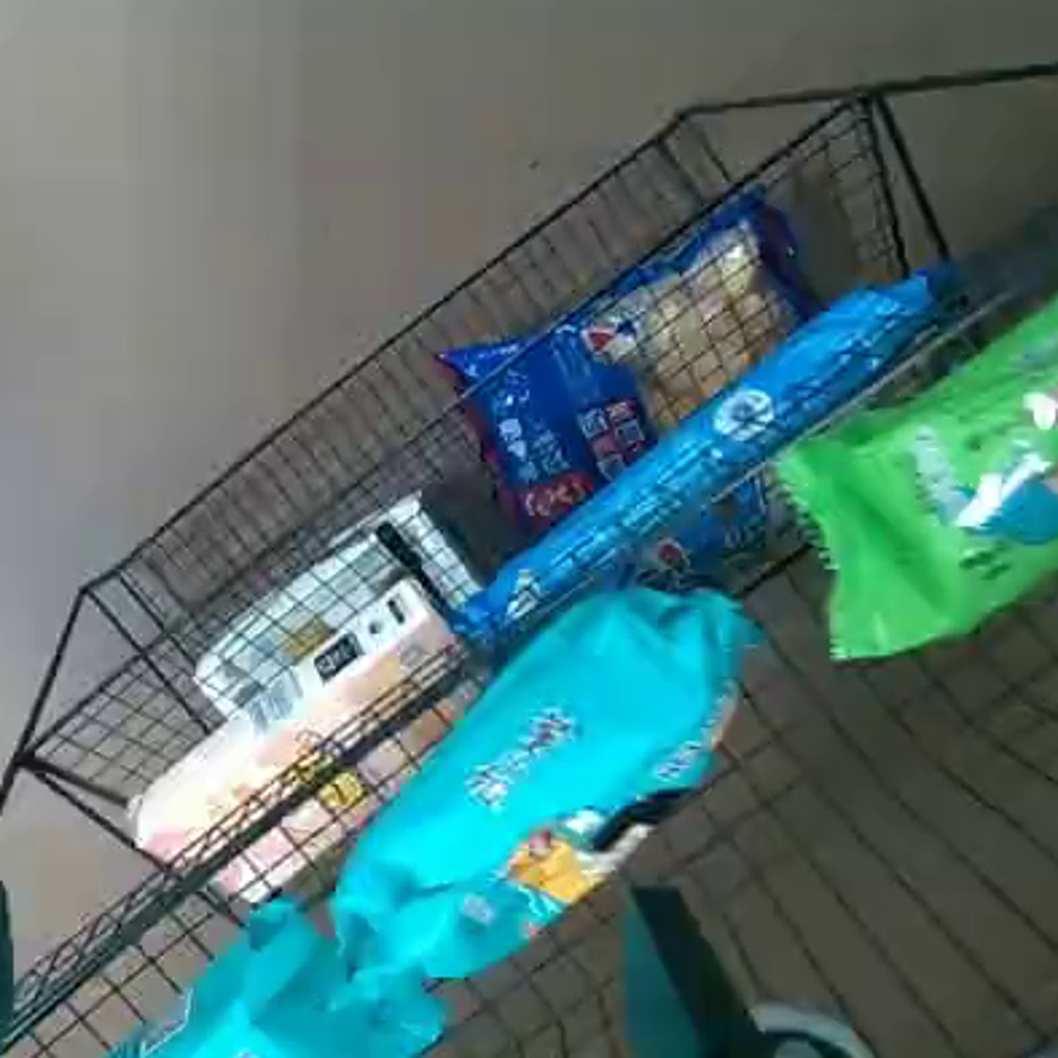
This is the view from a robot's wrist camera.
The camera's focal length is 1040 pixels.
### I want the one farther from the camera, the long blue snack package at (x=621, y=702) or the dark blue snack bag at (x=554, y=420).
the dark blue snack bag

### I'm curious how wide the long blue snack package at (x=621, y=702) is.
50mm

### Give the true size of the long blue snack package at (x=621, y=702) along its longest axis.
114mm

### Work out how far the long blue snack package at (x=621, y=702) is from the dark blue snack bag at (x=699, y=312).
368mm

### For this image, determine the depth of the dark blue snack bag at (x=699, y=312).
531mm

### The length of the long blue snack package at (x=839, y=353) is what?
219mm

